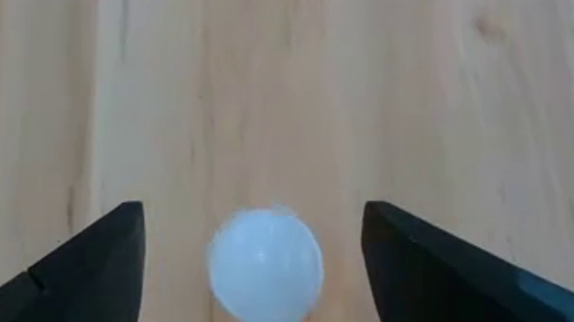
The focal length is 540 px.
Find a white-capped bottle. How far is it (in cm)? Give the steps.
Location: (266, 269)
Edge pixels: (210, 274), (322, 263)
Span in the image = √((322 − 210)² + (274 − 263)²) = 113 px
Physical span ≈ 2.6 cm
Depth = focal length × physical span ÷ span in the image = 540 × 2.6 ÷ 113 = 12.4 cm
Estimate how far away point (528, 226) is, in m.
0.17
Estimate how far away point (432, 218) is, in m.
0.17
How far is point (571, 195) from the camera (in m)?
0.17
